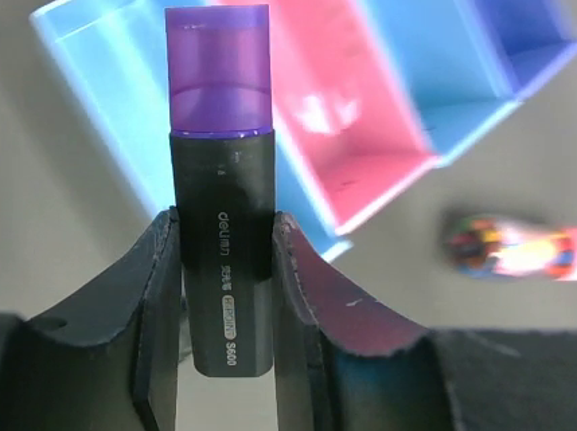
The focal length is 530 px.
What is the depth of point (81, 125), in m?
0.292
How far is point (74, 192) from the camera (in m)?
0.290
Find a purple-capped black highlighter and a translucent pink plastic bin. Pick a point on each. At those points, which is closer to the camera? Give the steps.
Purple-capped black highlighter: at (221, 112), depth ≈ 12.5 cm
Translucent pink plastic bin: at (346, 118), depth ≈ 33.5 cm
Compare the depths: 12.5 < 33.5
Closer to the camera: purple-capped black highlighter
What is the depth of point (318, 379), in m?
0.060
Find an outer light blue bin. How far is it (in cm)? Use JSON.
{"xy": [101, 31], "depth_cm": 29.5}
